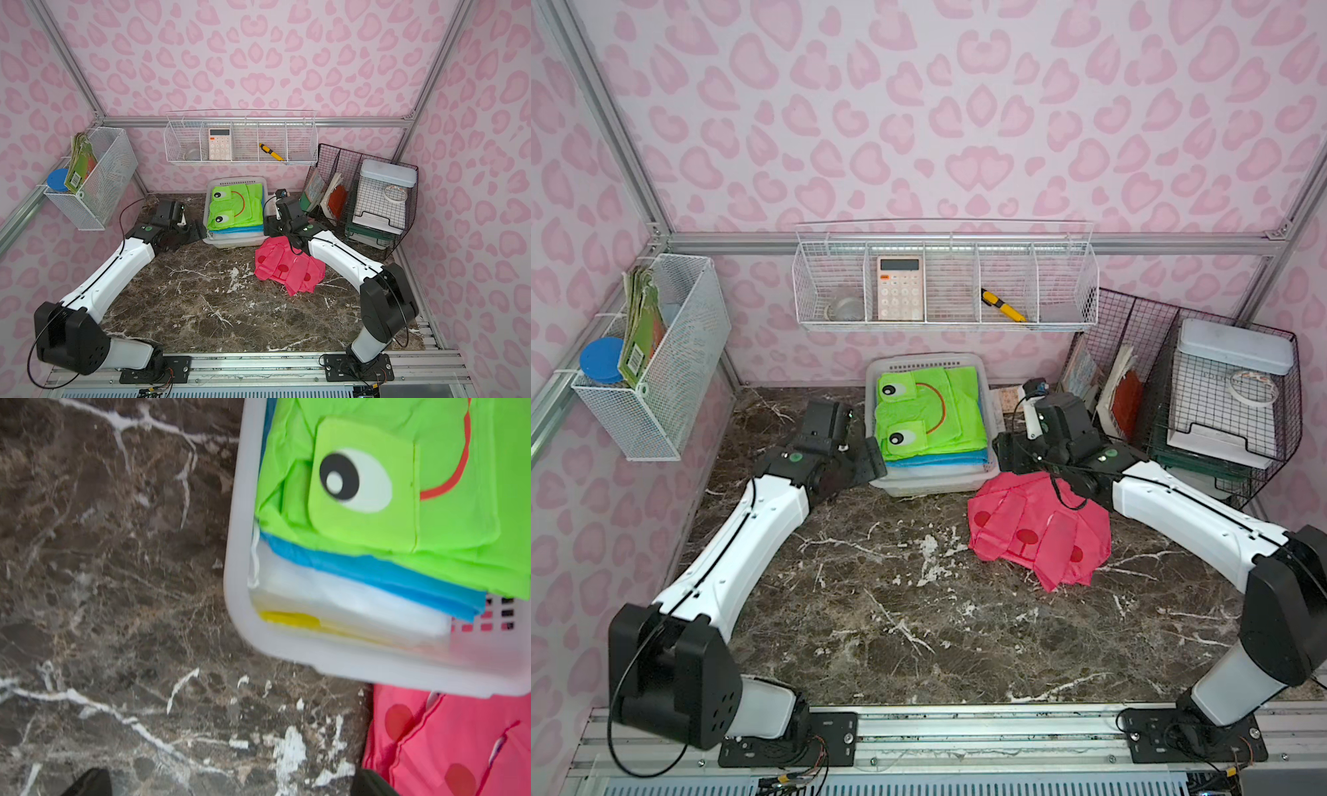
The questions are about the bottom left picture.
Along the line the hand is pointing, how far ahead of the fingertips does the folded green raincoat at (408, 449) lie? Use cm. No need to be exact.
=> The folded green raincoat at (408, 449) is 16 centimetres ahead.
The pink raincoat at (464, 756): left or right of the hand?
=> That's right.
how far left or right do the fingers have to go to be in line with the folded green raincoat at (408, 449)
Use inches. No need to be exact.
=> It comes to 5 inches right.
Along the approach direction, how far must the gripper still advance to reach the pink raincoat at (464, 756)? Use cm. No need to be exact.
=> It's 14 centimetres.
